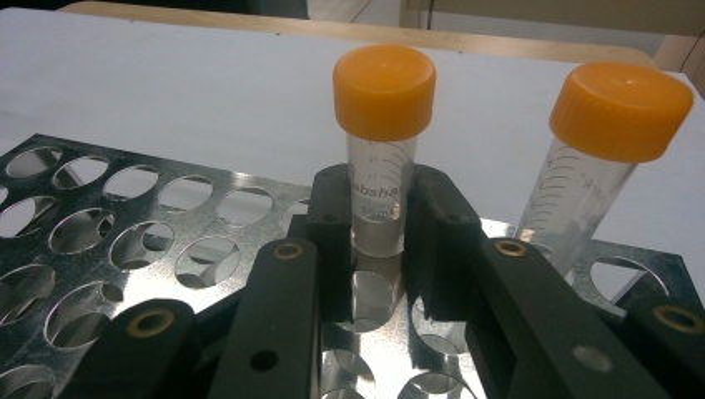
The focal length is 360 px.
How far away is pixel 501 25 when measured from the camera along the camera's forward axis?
1988mm

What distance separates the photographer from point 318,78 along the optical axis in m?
0.335

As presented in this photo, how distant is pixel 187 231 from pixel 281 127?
0.181 meters

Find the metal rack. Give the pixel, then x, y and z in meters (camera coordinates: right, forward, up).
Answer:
(125,218), at (-0.075, 0.119, -0.006)

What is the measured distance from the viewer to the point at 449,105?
29.9 cm

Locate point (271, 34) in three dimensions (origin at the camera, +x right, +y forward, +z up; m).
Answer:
(-0.090, 0.407, 0.189)

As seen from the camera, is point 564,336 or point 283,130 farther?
point 283,130

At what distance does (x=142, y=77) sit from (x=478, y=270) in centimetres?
37.6

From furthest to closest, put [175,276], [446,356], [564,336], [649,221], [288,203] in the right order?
[649,221]
[288,203]
[175,276]
[446,356]
[564,336]

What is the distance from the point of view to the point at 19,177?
0.447 feet

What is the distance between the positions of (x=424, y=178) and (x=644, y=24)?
157.2 centimetres

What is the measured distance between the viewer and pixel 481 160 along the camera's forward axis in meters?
0.250

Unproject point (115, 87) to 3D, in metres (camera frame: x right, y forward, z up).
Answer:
(-0.218, 0.331, 0.105)

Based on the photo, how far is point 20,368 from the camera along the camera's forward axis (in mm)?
86

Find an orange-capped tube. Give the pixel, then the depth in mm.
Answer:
(383, 87), 67 mm

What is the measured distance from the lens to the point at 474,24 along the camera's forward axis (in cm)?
189.5

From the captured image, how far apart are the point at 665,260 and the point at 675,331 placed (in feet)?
0.211

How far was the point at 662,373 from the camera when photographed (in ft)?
0.177

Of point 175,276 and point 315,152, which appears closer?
point 175,276
